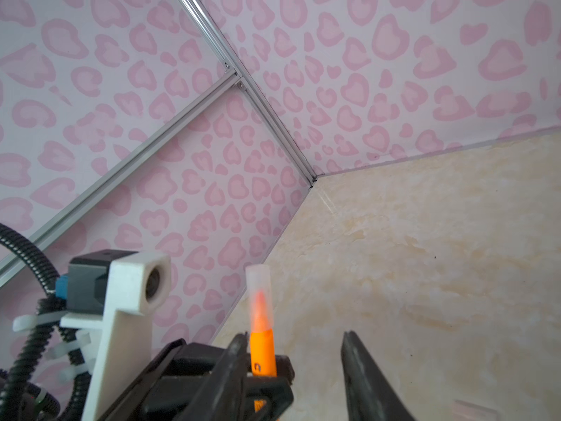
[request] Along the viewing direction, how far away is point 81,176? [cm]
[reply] About 52.3 cm from the camera.
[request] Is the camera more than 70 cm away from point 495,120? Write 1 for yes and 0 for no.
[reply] 0
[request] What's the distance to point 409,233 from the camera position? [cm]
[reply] Roughly 41.8 cm from the viewpoint.
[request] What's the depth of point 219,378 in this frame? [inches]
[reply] About 2.8 in.
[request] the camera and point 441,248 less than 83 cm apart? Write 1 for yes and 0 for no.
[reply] 1
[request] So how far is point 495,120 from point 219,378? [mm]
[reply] My estimate is 602 mm.
